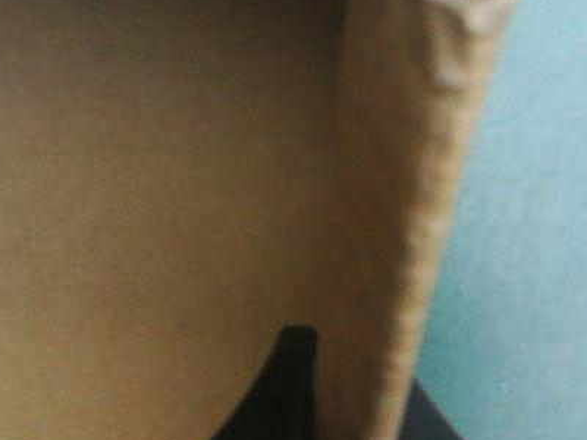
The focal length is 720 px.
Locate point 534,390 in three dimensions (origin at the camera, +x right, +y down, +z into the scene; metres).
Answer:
(0.089, 0.063, 0.268)

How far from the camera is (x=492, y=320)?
0.27m

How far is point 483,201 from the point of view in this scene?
276mm

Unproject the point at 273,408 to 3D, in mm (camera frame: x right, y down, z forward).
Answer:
(-2, 24, 92)

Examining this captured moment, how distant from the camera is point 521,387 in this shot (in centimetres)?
26.9

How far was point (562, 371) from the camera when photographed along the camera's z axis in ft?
0.88

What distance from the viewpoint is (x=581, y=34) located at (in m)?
0.28

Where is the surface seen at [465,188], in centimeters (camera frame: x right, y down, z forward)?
(6.7, -1.2, 27.8)

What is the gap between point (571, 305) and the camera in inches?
10.58

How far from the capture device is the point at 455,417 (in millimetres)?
272

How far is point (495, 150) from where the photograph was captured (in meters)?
0.28

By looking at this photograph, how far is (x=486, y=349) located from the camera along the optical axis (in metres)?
0.27
